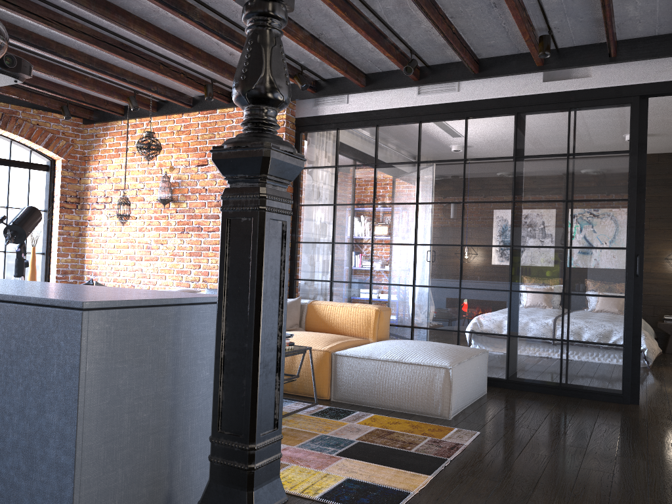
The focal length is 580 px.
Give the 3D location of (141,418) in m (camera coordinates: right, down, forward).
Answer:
(-0.54, 0.45, 1.62)

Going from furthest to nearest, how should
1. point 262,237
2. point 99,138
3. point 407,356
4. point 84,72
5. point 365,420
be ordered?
point 99,138 > point 84,72 > point 407,356 > point 365,420 > point 262,237

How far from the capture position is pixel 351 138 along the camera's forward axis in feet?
18.5

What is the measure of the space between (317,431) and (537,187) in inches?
110

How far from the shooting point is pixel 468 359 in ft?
13.6

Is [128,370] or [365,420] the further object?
[365,420]

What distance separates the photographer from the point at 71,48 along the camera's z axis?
195 inches

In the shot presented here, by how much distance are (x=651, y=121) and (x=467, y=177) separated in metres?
2.90

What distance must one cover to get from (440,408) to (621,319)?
1.75 metres

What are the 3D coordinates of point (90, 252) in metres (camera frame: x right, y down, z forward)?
(-2.96, -0.03, 7.01)

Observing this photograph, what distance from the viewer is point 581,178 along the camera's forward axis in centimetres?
465

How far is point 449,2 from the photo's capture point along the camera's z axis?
384cm

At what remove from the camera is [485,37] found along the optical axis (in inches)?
172

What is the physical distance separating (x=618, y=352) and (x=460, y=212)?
5.52 ft

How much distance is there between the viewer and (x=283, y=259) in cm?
165

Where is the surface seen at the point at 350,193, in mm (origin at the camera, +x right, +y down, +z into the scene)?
(136, -603, 5618)

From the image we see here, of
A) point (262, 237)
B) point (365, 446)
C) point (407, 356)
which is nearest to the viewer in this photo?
point (262, 237)

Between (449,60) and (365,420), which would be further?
(449,60)

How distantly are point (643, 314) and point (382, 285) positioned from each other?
4749 millimetres

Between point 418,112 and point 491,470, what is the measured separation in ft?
11.2

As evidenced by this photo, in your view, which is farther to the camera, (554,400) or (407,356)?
(554,400)

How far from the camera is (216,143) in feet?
20.2

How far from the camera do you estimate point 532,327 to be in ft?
15.7
